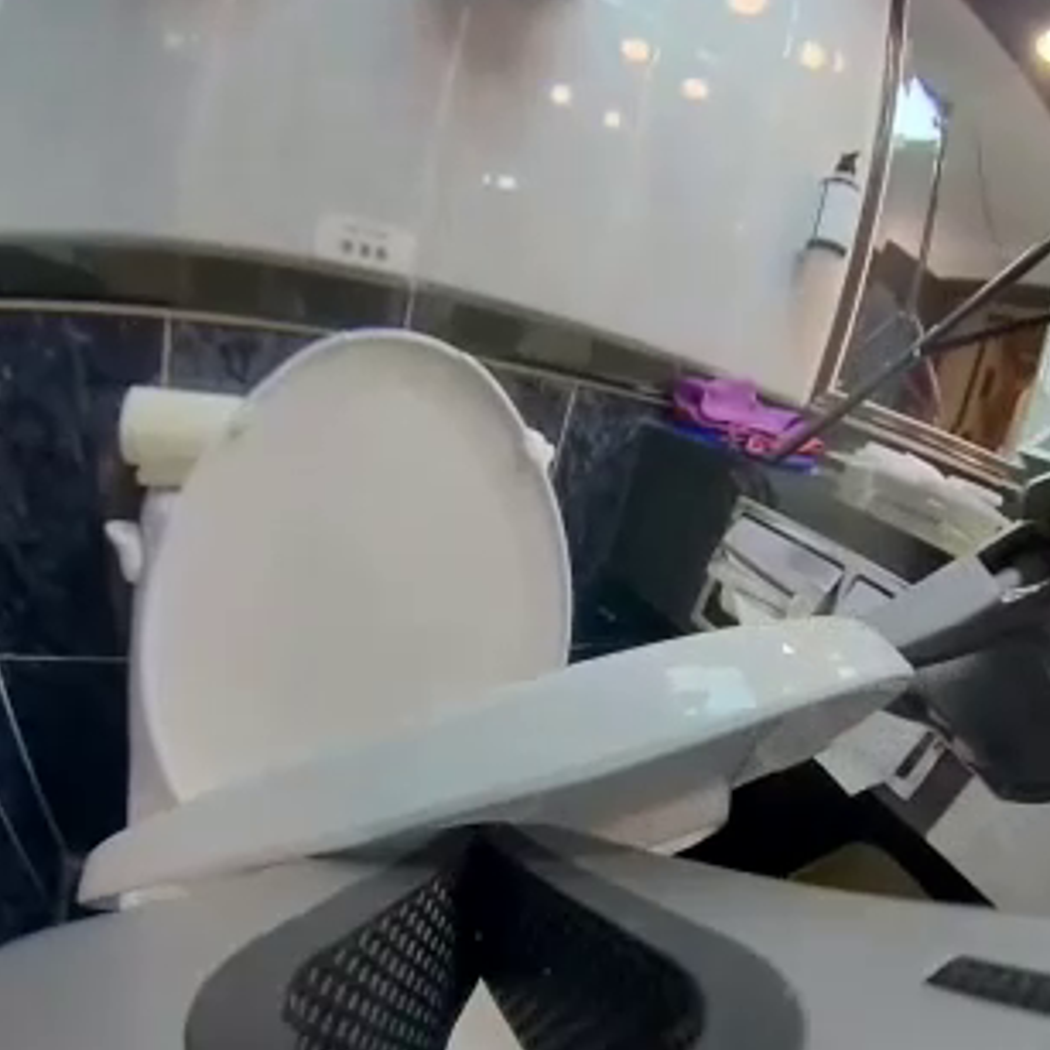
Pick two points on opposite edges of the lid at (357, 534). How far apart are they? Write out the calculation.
Real size ≈ 32.1 cm
Endpoints: (143, 606), (546, 472)
Apparent size = √((546 - 143)² + (606 - 472)²) = 425 px
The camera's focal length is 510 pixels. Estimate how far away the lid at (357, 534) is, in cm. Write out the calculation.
Depth = focal length × real size / apparent size = 510 × 32.1 / 425 = 38.5 cm
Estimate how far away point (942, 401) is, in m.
0.684
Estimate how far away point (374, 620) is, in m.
0.402
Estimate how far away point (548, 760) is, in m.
0.093
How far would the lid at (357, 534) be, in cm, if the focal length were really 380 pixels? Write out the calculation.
Depth = focal length × real size / apparent size = 380 × 32.1 / 425 = 28.7 cm
